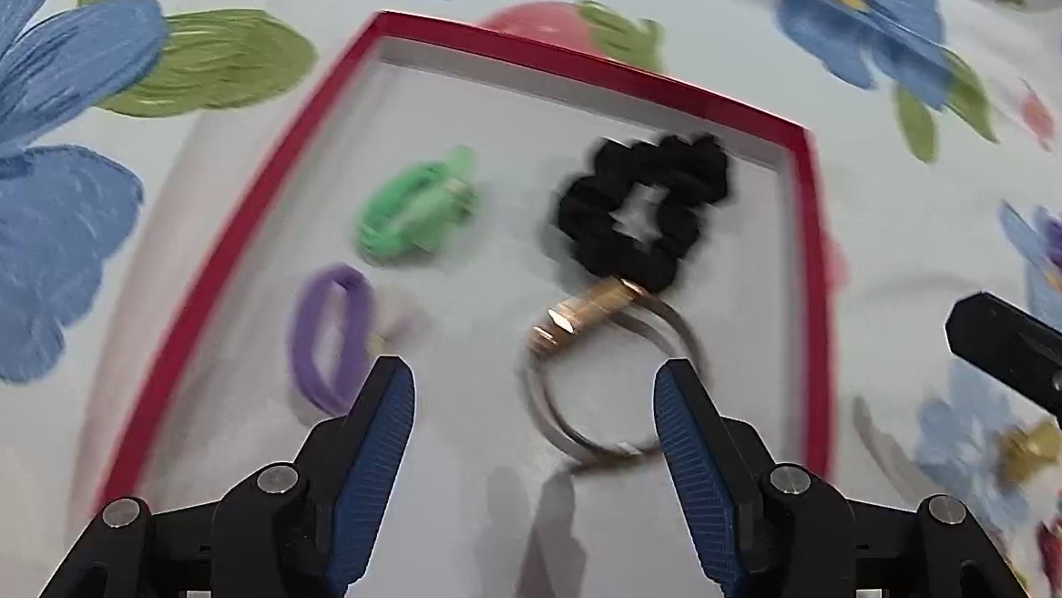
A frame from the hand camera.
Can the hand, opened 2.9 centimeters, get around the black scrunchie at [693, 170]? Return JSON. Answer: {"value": false}
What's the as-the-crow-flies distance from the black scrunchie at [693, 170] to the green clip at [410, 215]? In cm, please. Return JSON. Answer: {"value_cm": 11.0}
